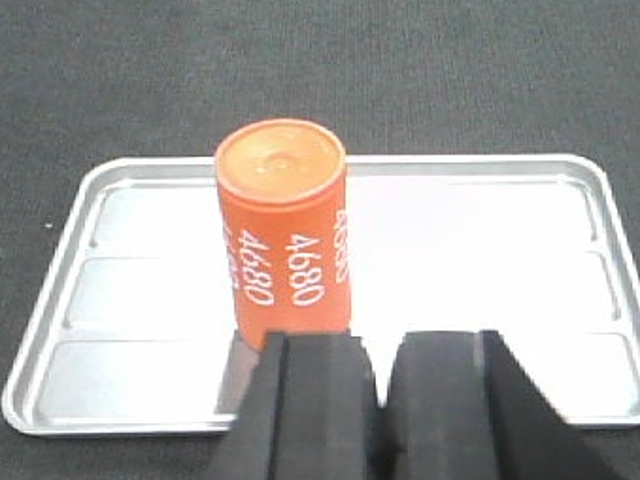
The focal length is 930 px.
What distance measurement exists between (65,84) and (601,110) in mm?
276

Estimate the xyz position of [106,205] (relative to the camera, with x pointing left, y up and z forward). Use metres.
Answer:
(0.094, 0.016, 0.422)

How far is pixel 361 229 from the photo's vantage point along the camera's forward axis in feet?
1.327

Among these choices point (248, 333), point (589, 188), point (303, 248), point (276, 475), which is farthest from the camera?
point (589, 188)

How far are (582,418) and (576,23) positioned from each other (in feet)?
0.875

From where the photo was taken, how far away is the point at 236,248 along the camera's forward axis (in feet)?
1.068

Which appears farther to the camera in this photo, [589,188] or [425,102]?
[425,102]

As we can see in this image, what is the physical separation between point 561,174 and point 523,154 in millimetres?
24

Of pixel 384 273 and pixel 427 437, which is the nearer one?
pixel 427 437

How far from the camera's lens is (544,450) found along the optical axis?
0.091 metres

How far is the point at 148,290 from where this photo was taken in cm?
38.6

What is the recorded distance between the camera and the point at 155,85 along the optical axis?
48.8cm

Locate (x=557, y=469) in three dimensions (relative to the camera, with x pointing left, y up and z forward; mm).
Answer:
(-22, -21, 88)

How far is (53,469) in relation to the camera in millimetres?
333

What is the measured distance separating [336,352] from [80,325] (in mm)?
284

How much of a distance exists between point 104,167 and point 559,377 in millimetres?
219

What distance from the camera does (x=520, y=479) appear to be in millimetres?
87

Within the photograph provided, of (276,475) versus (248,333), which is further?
(248,333)

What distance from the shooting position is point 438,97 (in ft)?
1.547

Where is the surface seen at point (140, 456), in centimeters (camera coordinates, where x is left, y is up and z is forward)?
(6.1, -7.3, 33.5)

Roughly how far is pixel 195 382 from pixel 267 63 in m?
0.207

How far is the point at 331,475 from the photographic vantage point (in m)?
0.091

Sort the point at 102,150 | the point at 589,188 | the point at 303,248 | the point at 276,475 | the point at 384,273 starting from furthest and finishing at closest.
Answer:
the point at 102,150, the point at 589,188, the point at 384,273, the point at 303,248, the point at 276,475
